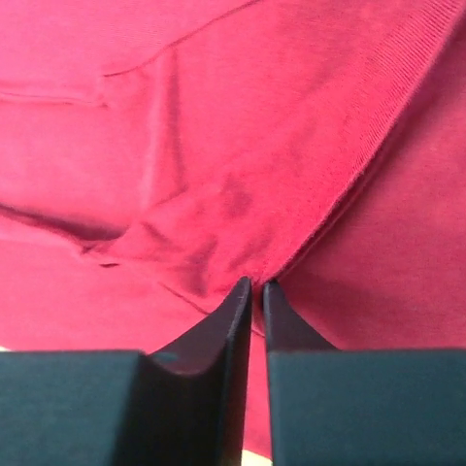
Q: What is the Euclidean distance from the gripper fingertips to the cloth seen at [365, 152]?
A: About 6.4 cm
